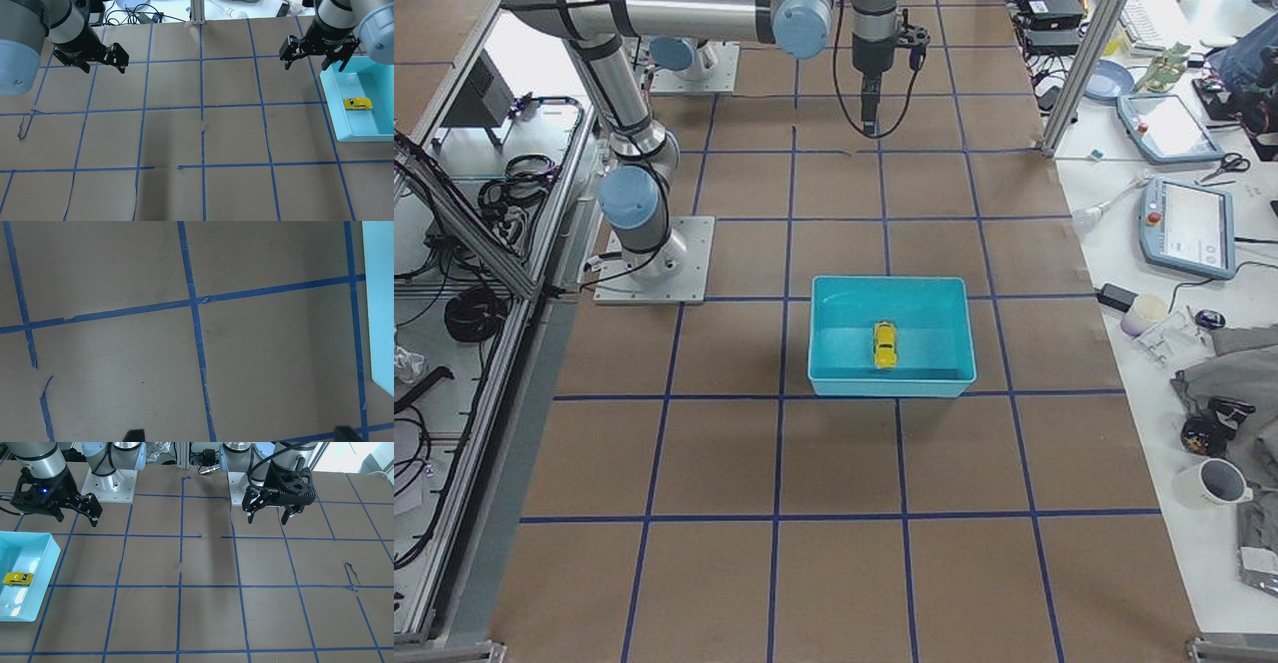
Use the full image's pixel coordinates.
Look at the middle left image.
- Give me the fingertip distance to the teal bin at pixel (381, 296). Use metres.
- 0.34 m
